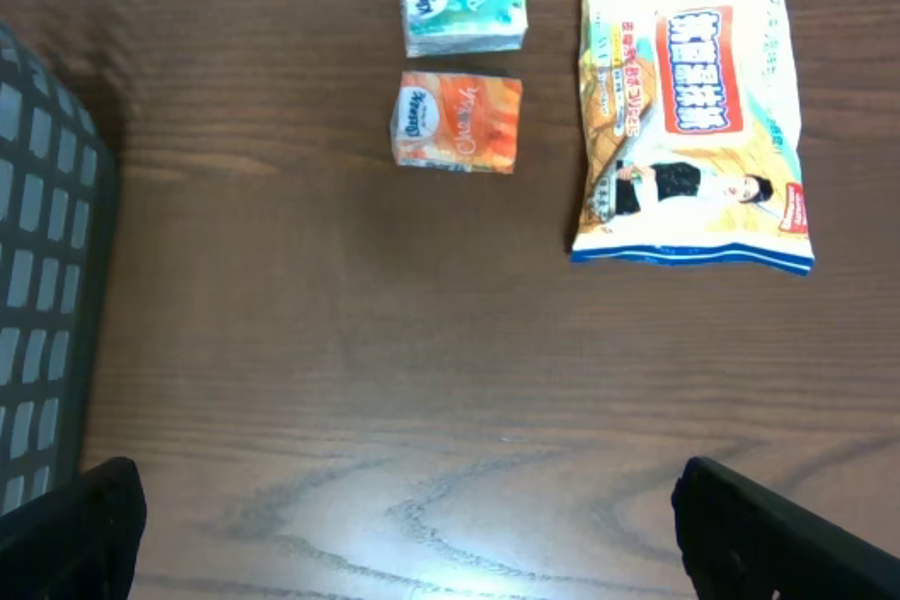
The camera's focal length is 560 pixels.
Hey, how would you shift the red label @ (703, 113) so it ends up where the small orange packet @ (457, 108) is? Use the camera's left/right, up/down and forward/back.

13.7 centimetres to the left; 0.8 centimetres up; 1.8 centimetres forward

As the image shows it, is the red label left or right of the small teal-green packet @ (461, 19)?

right

Is the small orange packet @ (457, 108) too broad to fit between fingers with a 10 centimetres opening? Return a boolean.

false

To get to the small teal-green packet @ (461, 19), what vertical direction in the photo does the red label need to move in?

up

